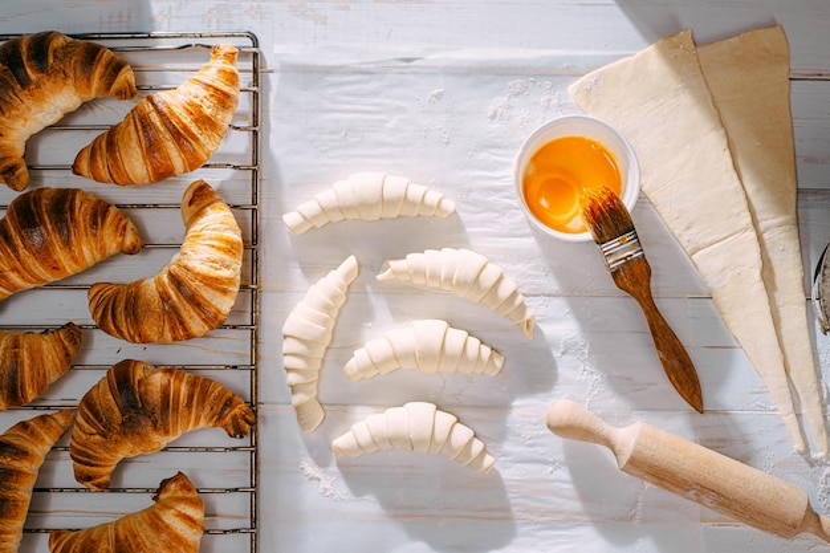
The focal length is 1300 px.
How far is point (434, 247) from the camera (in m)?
0.994
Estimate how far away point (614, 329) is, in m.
0.991
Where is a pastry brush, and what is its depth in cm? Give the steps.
Position in the image: (638, 284)
Opposite edges: (590, 188), (702, 411)
Apparent size = √((702 − 590)² + (411 − 188)²) = 250 px
True size ≈ 18.2 cm
Distance from the camera = focal length × true size / apparent size = 1300 × 18.2 / 250 = 94.6 cm
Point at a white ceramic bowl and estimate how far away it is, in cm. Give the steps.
Position in the image: (586, 131)
Opposite edges: (513, 178), (633, 150)
Apparent size = √((633 − 513)² + (178 − 150)²) = 123 px
True size ≈ 9.0 cm
Distance from the camera = focal length × true size / apparent size = 1300 × 9.0 / 123 = 95.1 cm
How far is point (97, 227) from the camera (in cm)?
96.1
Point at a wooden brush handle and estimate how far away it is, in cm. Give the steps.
Position in the image: (660, 332)
Opposite edges: (626, 263), (702, 411)
Apparent size = √((702 − 626)² + (411 − 263)²) = 166 px
True size ≈ 12.4 cm
Distance from the camera = focal length × true size / apparent size = 1300 × 12.4 / 166 = 97.1 cm
